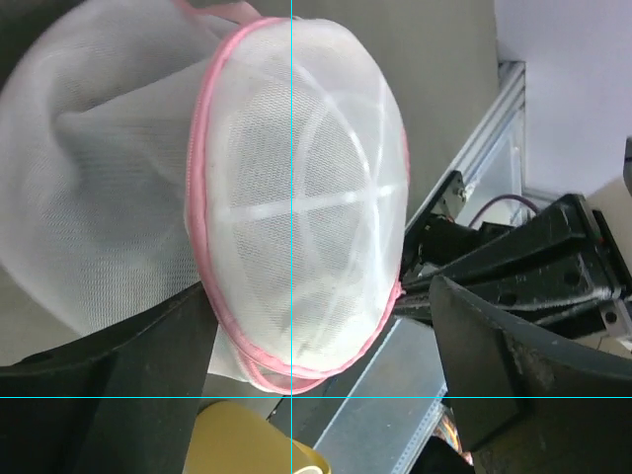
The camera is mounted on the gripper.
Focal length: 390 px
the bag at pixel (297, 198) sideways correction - Left 0.9 centimetres.
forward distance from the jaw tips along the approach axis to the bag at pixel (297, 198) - 1.3 centimetres.
